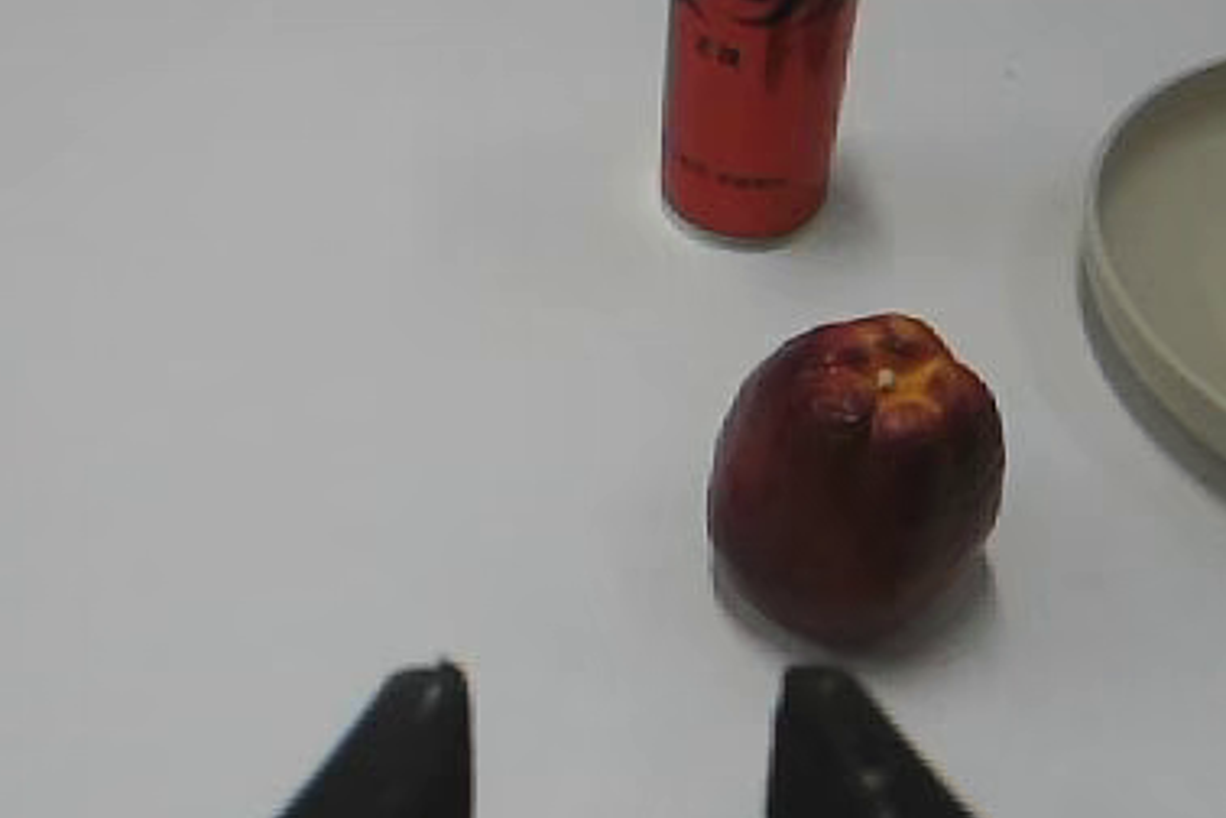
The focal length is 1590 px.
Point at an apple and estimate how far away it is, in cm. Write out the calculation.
Pixel: (861, 478)
Opposite edges: (742, 595), (969, 368)
Size in the image = sqrt((969 - 742)**2 + (595 - 368)**2) = 321 px
Real size ~ 7.3 cm
Depth = focal length * real size / size in the image = 1590 * 7.3 / 321 = 36.2 cm
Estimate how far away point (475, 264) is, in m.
0.472
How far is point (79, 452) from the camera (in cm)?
42.3
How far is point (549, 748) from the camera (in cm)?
35.9
